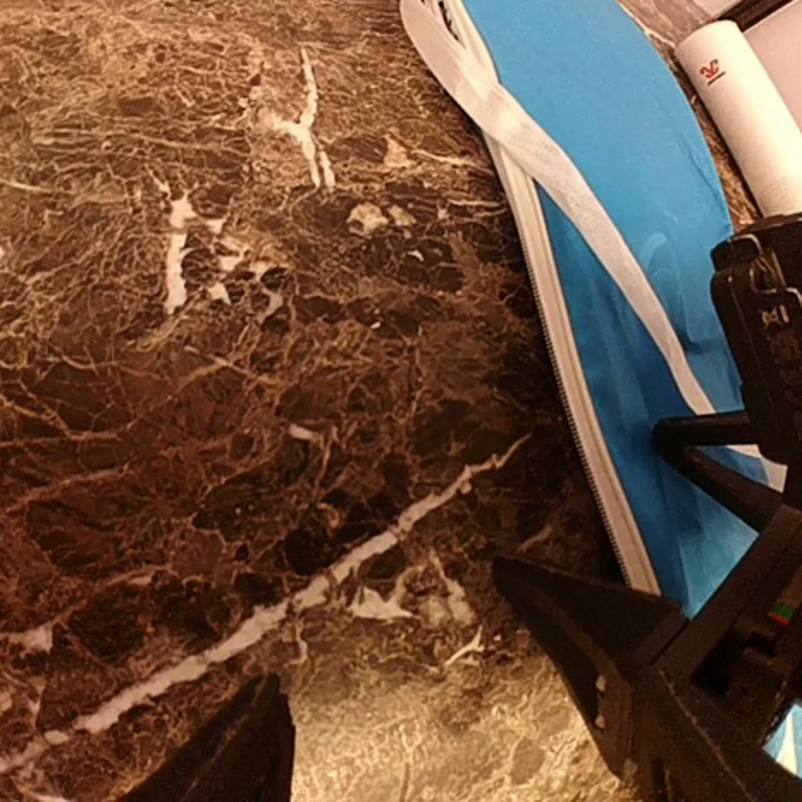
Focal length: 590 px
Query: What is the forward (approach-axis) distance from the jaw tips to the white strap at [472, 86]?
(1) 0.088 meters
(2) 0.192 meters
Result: 2
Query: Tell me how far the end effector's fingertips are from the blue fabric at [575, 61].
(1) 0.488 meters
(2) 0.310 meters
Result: 2
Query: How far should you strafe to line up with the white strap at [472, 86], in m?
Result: 0.005 meters right
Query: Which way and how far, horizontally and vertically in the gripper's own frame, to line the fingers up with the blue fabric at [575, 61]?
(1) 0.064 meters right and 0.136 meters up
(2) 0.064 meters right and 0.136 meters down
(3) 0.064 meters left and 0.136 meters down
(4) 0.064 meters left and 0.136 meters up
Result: 1
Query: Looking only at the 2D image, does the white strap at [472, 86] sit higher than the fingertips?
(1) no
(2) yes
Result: 2
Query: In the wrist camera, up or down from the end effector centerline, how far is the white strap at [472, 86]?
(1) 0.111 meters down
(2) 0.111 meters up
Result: 2
